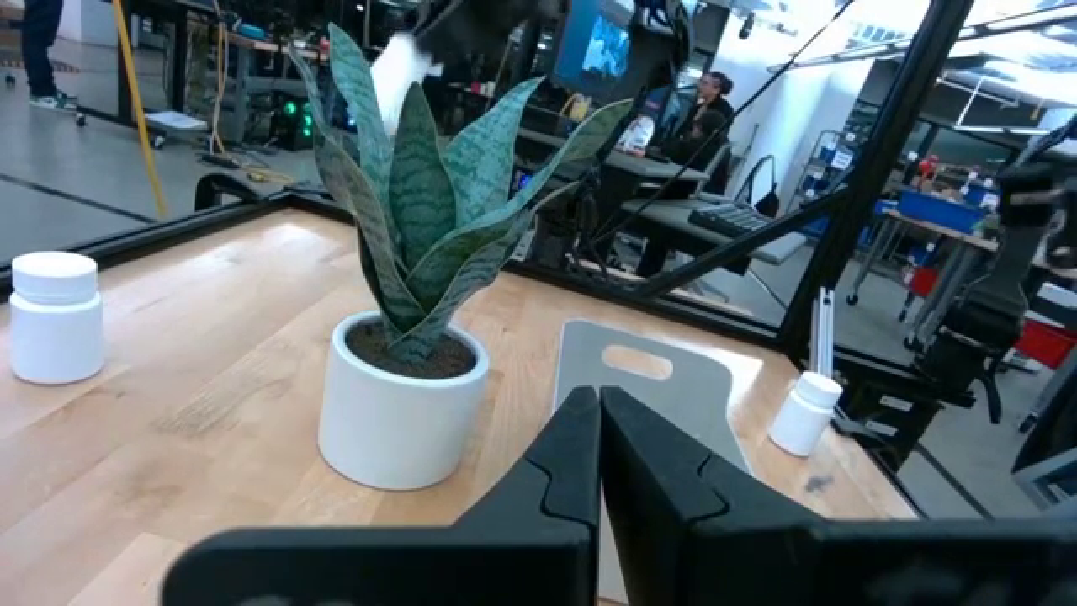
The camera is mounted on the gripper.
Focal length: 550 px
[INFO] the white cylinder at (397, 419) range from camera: 11.9in
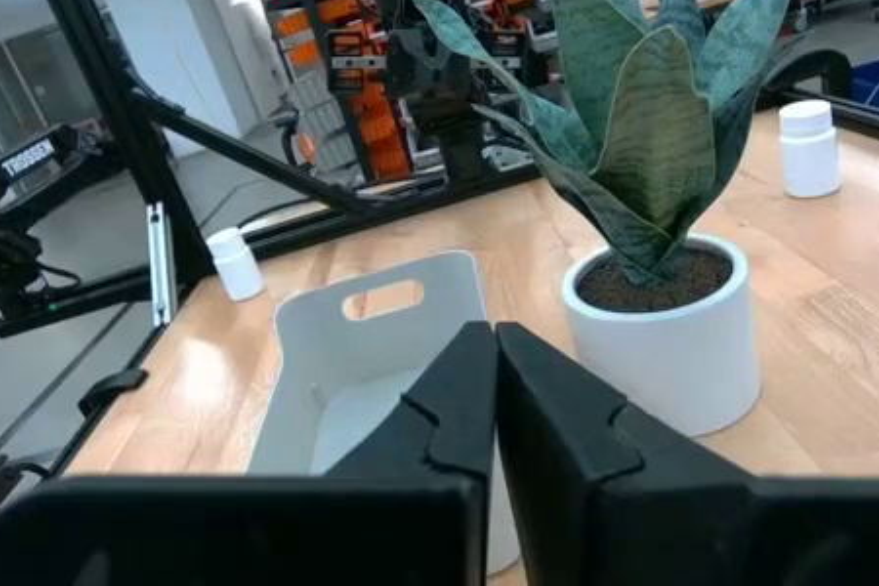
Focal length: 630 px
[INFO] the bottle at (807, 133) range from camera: 19.2in
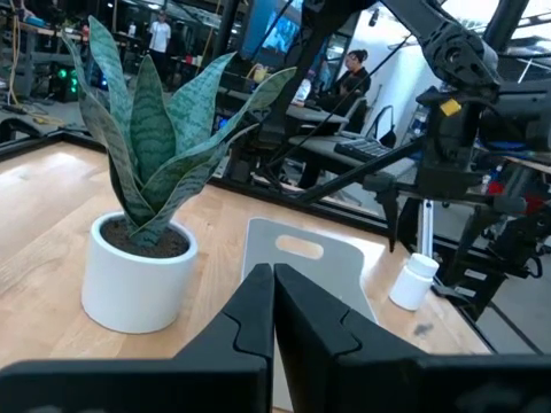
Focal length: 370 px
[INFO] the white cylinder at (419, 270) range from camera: 19.1in
